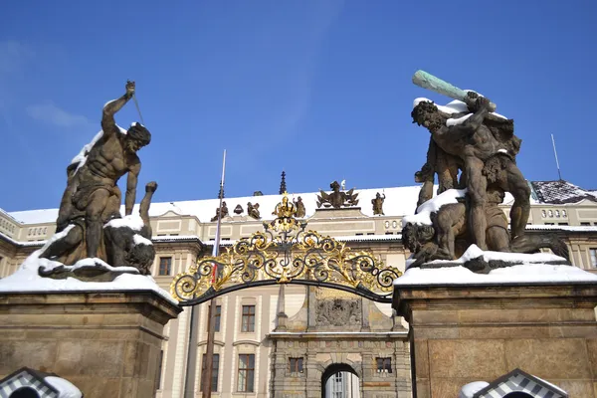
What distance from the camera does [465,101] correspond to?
7262 mm

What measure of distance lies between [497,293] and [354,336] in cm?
2499

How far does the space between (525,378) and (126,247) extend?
188 inches

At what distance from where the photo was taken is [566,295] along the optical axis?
19.0ft

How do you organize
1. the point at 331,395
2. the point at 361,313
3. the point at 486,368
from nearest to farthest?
the point at 486,368 < the point at 361,313 < the point at 331,395

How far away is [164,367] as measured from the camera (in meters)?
30.4

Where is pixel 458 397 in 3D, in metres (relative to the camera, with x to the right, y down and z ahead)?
(1.61, 2.00, 5.52)

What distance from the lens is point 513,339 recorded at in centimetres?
576

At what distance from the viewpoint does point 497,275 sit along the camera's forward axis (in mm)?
5957

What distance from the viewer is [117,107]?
24.1 feet

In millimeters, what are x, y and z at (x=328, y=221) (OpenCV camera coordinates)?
(1829, 1349, 32938)

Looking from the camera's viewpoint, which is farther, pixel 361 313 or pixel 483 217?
pixel 361 313

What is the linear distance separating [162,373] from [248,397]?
4.92m

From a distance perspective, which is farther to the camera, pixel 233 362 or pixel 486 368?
pixel 233 362

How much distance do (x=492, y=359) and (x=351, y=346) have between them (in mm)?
25248

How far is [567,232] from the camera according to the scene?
29.5 meters

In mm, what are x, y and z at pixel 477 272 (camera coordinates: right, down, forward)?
(1993, 816, 6098)

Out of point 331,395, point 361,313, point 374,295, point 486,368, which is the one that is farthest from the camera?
point 331,395

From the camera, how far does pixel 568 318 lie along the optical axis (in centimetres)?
579

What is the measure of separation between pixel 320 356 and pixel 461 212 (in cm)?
2518

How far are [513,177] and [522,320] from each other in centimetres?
179

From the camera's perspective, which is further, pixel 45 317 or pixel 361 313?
pixel 361 313

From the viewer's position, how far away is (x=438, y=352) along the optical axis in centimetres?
577
